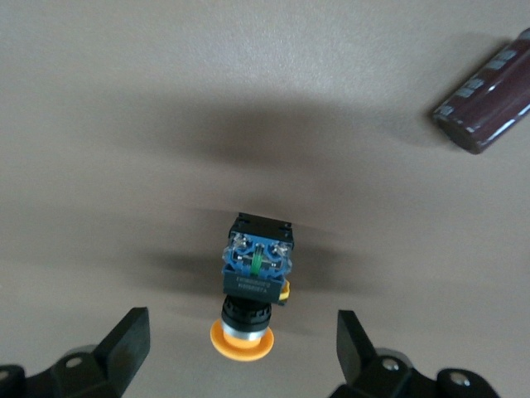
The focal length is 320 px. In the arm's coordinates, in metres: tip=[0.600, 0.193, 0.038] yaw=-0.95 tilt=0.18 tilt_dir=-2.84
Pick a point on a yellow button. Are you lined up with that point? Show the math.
Yellow button: at (248, 323)
Where the gripper would land: (248, 302)
Offset right in the picture ≈ -0.001 m
Offset up in the picture ≈ -0.013 m
Picture right, in the arm's axes = (cos(yaw), sin(yaw)) = (cos(-0.95), sin(-0.95)) = (0.582, -0.813)
Picture up, in the arm's axes = (-sin(yaw), cos(yaw)) = (0.813, 0.582)
Move = offset right × picture right + offset up × picture up = -0.001 × (0.582, -0.813) + (-0.013) × (0.813, 0.582) = (-0.011, -0.007) m
Goal = tip + move = (0.600, 0.193) + (-0.011, -0.007) = (0.589, 0.186) m
Length of the move = √((-0.011)² + (-0.007)²) = 0.013 m
Lined up (within 0.02 m)? 0.013 < 0.02, so yes
